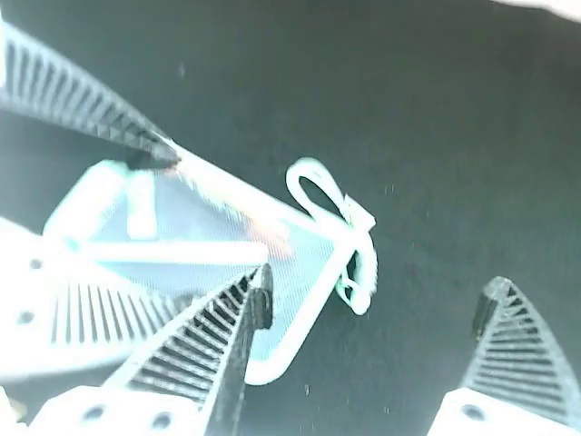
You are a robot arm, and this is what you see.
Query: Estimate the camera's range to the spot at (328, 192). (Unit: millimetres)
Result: 353
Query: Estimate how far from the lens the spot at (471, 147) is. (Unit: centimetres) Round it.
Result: 37
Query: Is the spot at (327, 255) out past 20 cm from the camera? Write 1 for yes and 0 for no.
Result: 1
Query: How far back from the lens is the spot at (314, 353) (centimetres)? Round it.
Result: 30
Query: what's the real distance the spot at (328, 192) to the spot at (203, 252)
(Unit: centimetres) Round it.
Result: 12
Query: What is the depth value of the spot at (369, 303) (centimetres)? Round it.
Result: 31
